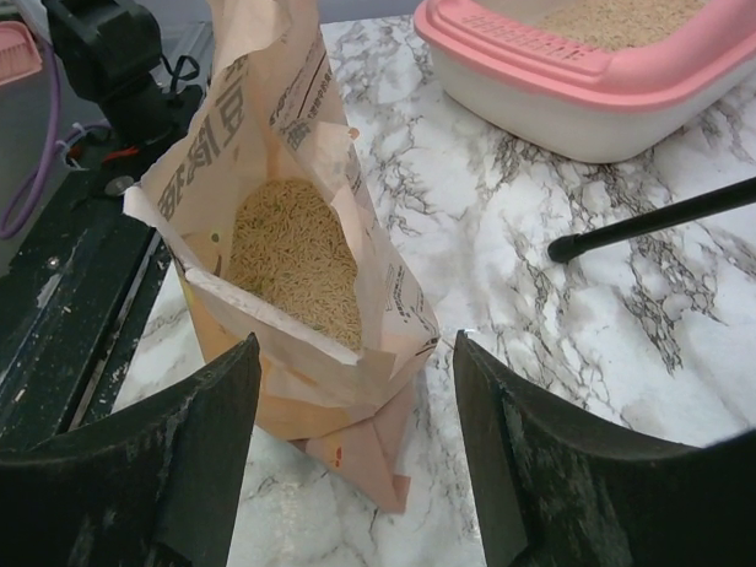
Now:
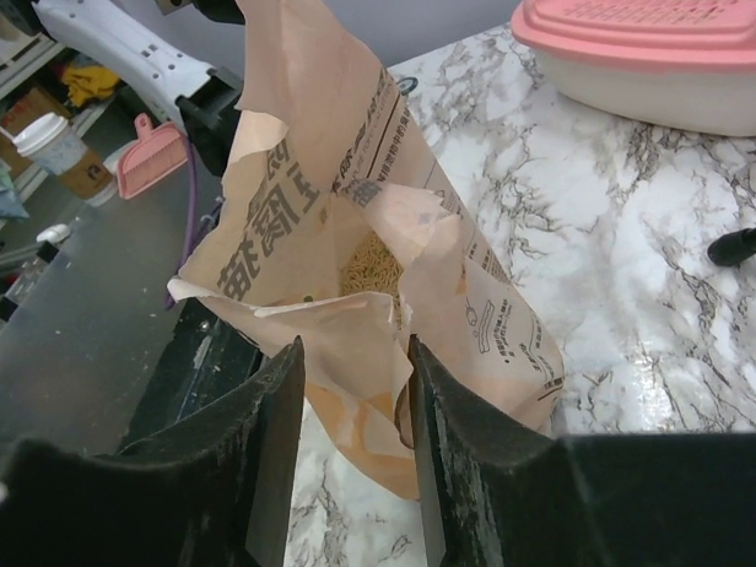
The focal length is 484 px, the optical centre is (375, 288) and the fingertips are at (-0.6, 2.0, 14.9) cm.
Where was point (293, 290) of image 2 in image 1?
[203, 225]
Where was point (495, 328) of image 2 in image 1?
[394, 290]
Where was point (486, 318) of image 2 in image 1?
[389, 280]
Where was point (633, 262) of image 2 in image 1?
[491, 250]
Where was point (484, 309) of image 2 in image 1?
[387, 272]
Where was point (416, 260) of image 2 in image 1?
[351, 213]
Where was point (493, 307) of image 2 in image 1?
[394, 271]
